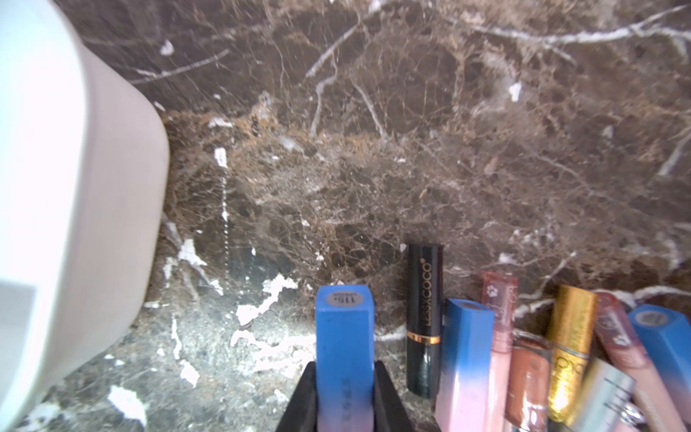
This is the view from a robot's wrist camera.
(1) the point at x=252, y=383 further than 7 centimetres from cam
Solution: yes
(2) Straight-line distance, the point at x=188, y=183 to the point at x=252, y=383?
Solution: approximately 11.8 centimetres
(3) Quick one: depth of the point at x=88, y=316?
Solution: approximately 9.4 centimetres
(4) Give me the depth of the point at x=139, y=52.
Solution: approximately 14.4 centimetres
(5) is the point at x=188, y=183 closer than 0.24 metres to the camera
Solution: yes
